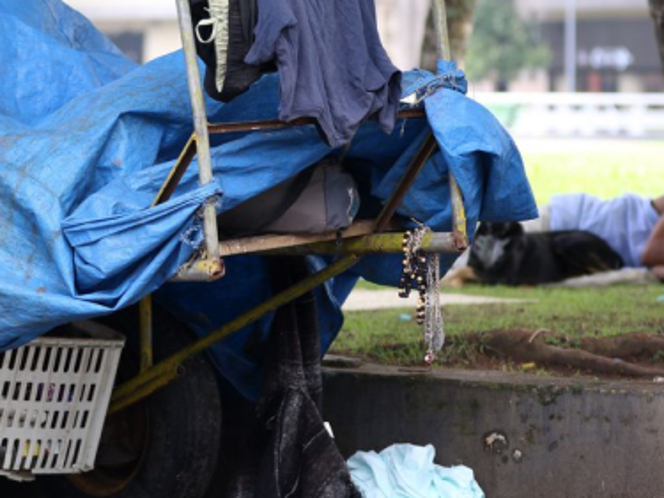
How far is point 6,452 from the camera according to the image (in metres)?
9.30

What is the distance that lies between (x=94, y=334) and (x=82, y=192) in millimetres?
1506

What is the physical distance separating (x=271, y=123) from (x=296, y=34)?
1.07ft

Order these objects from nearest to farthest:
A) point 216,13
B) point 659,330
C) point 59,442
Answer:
point 216,13, point 59,442, point 659,330

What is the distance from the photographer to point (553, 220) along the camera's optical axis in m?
19.0

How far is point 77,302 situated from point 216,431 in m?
2.23

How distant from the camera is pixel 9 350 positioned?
8.71 meters

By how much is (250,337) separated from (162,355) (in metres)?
0.51

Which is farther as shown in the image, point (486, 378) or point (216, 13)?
point (486, 378)

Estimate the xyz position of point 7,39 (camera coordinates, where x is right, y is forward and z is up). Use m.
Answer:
(-1.02, 10.04, 0.65)

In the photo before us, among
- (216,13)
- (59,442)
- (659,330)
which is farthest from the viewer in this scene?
(659,330)

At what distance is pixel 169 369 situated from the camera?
32.0ft

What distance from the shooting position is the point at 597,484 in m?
9.92

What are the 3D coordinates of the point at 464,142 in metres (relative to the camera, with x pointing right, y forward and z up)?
(0.35, 8.46, 0.28)

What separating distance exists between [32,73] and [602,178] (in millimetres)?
31109

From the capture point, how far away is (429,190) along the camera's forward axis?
9145 millimetres

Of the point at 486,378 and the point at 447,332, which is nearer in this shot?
the point at 486,378

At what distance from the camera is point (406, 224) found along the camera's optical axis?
9.34 metres

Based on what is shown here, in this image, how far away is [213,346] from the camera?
34.0 feet

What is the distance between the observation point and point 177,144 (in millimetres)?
8840

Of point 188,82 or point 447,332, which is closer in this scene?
point 188,82

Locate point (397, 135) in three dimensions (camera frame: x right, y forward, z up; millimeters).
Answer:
(185, 9036, 320)

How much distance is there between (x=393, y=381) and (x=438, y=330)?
194 cm
